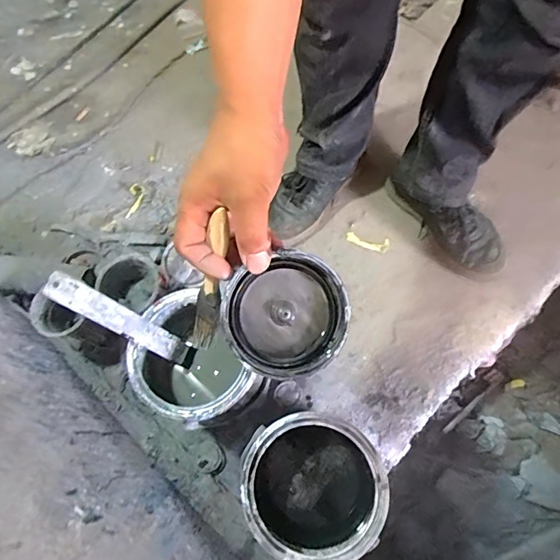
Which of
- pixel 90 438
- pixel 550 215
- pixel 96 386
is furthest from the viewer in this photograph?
pixel 550 215

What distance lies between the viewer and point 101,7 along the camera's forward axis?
1092 millimetres

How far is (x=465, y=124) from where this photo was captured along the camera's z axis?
0.630m

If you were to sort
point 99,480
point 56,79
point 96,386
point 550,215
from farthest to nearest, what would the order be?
point 56,79 > point 550,215 > point 96,386 > point 99,480

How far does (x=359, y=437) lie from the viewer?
527mm

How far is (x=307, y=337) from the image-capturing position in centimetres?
36.7

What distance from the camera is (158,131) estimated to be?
0.926 metres

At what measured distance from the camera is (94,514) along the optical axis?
423mm

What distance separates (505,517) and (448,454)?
0.147 m

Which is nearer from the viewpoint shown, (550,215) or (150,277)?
(150,277)

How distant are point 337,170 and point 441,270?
9.89 inches

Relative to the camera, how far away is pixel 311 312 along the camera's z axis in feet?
1.218

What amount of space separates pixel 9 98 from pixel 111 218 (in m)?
0.429

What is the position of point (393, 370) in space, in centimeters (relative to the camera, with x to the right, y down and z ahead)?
(18.4, 14.6, 73.3)

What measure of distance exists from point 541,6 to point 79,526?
68.1cm

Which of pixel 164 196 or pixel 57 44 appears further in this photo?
pixel 57 44

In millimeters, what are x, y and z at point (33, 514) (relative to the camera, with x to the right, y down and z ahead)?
(-194, 184, 346)

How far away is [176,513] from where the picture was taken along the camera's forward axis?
1.945 feet

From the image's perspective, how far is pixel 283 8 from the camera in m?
0.302

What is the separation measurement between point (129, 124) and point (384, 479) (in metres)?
0.831

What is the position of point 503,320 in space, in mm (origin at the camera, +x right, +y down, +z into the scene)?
(373, 67, 759)

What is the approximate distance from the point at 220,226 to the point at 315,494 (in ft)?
1.403

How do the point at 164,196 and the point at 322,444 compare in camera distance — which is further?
the point at 164,196
